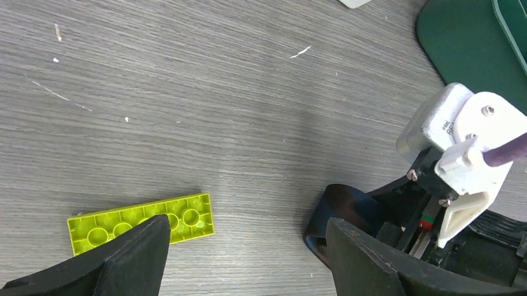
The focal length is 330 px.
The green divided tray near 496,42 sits 28.7 cm from the camera.
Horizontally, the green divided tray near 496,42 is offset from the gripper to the right.
